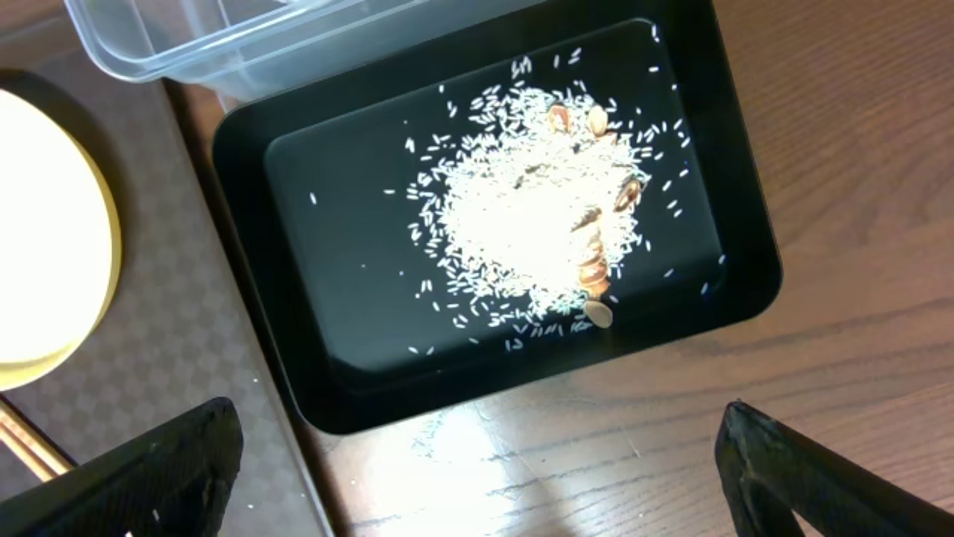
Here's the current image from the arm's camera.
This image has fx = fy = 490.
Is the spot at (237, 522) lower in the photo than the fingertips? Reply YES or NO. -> YES.
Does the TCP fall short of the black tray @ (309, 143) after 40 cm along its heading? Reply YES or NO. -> NO.
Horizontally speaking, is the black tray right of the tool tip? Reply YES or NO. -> NO.
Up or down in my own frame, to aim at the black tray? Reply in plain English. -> For the fingers to point right at the black tray, the wrist-cam view says move up.
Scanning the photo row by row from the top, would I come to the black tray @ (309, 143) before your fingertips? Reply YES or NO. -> YES.
